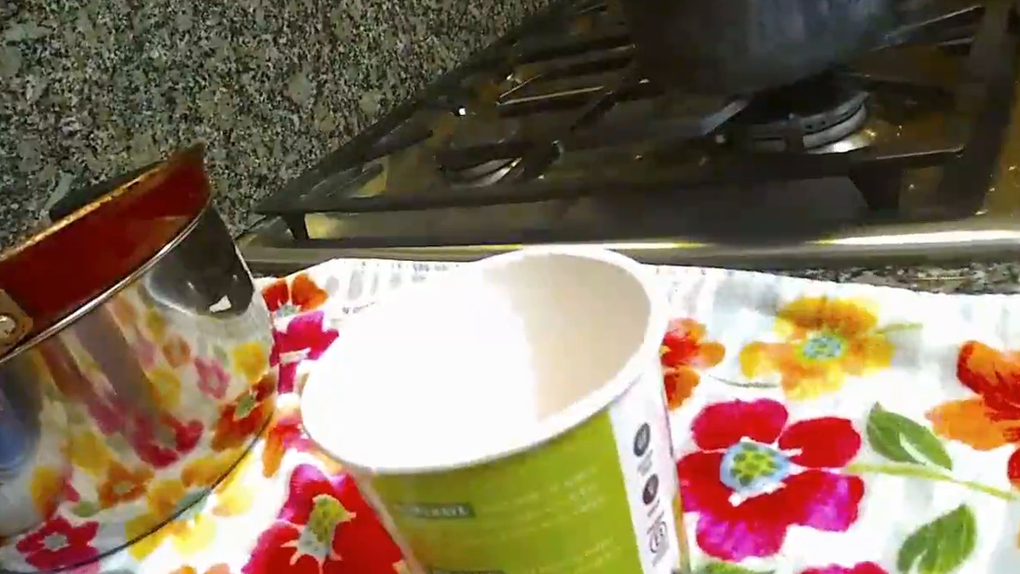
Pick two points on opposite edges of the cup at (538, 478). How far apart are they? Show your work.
True size ~ 6.7 cm
Edges: (367, 494), (674, 467)
Size in pixels = sqrt((674 - 367)**2 + (494 - 467)**2) = 308 px
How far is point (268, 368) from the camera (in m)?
0.408
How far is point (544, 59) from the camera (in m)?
0.710
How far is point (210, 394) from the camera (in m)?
0.357
